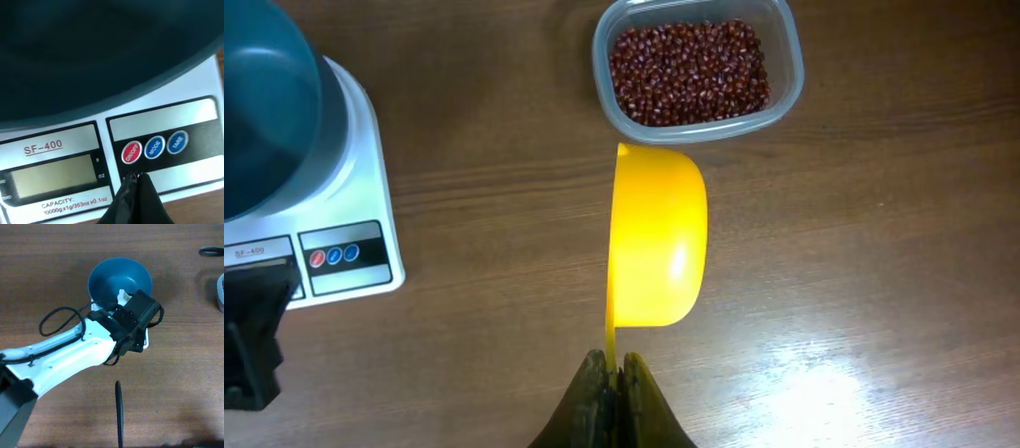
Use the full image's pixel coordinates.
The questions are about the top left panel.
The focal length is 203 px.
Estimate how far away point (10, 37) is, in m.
0.103
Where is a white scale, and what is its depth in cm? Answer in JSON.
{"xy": [206, 168], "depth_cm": 12.9}
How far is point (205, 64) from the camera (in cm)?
12.3
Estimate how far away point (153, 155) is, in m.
0.125
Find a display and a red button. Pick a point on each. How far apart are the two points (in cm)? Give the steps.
Display: at (54, 177), depth ≈ 12.3 cm
Red button: at (132, 152), depth ≈ 12.4 cm
Difference across the image ≈ 5.0 cm
Depth difference = 12.4 − 12.3 = 0.1 cm
Total distance = √(difference across the image² + depth difference²) = √(5.0² + 0.1²) = 5.0 cm
